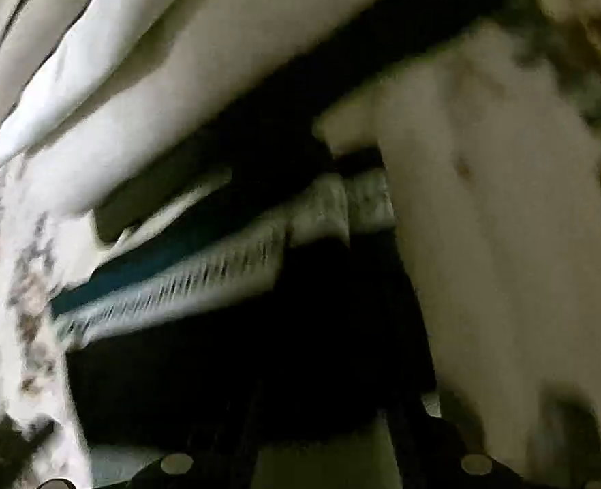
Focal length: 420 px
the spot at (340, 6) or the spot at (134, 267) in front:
spot at (340, 6)
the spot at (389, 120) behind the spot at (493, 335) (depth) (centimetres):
3.9
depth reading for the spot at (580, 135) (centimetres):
14.1
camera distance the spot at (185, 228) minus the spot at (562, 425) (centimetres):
7.5
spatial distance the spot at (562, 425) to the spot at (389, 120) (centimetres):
15.5
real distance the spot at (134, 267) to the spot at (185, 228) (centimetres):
4.4
